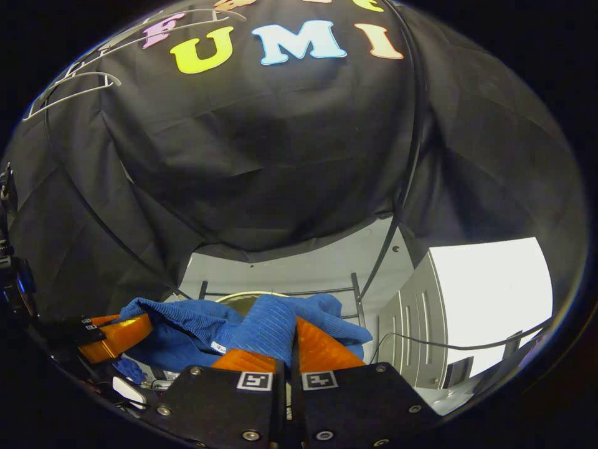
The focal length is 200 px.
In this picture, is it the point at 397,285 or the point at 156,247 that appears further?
the point at 156,247

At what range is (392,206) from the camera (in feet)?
3.649

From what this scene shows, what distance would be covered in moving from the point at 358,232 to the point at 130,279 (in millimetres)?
1456

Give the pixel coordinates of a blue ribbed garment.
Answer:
[186, 330]

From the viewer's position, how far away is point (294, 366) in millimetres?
77

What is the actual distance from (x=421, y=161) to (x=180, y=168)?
1.234m

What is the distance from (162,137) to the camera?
2.311 feet

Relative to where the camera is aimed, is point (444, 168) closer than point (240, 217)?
Yes

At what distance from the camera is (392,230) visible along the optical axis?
419 millimetres

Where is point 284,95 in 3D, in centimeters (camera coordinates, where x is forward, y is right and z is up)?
(62.9, -4.8, 57.9)

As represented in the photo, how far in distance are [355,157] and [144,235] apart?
1.354m

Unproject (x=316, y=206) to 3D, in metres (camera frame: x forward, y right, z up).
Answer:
(1.073, 0.097, 0.113)

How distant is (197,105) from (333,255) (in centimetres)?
115.0

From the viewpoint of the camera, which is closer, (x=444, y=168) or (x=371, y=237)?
(x=444, y=168)

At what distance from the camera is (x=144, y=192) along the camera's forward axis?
922mm

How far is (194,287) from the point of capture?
1.258 metres

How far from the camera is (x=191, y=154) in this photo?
2.606 ft

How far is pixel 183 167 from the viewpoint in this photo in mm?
838
